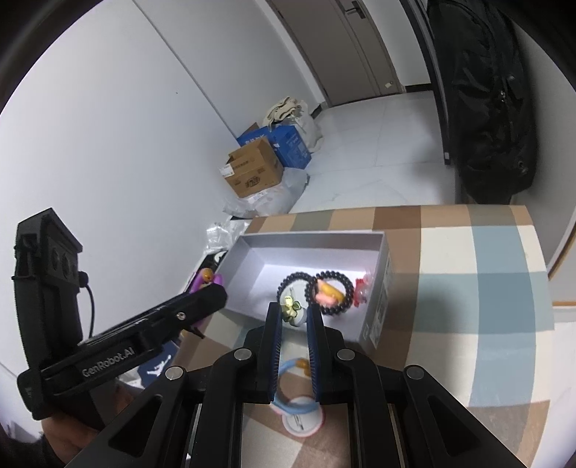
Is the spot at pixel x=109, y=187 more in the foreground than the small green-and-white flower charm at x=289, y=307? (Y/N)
N

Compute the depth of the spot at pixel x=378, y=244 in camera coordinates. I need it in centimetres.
18.9

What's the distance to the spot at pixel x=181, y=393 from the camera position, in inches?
2.1

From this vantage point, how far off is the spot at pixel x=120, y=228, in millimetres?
776

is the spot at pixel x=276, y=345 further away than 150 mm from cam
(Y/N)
N

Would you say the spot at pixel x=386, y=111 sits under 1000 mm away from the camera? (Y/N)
N

